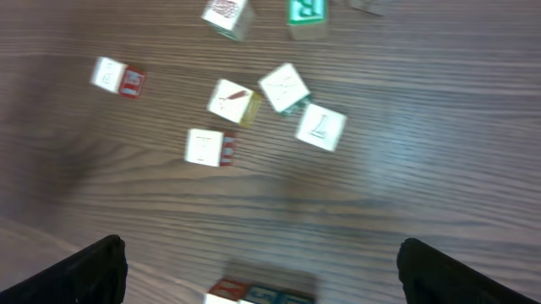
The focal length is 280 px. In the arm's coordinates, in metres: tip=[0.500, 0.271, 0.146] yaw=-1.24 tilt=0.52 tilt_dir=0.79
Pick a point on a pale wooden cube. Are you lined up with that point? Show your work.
Pale wooden cube: pixel (286, 91)
Spot straight below the gripper: (311, 197)
Gap right in the image: about -0.017 m
Gap up in the image: about 0.086 m
Image right, in the arm's axes = (cos(yaw), sin(yaw)) = (cos(-1.24), sin(-1.24)) = (0.325, -0.946)
Image up, in the arm's axes = (-sin(yaw), cos(yaw)) = (0.946, 0.325)
Move = gap right * image right + gap up * image up = -0.017 * (0.325, -0.946) + 0.086 * (0.946, 0.325) = (0.076, 0.044) m
Target = tip + move = (0.500, 0.271) + (0.076, 0.044) = (0.576, 0.315) m
Distance to move = sqrt(0.076^2 + 0.044^2) = 0.088 m
Lined up (within 0.02 m)? 0.088 >= 0.02, so no
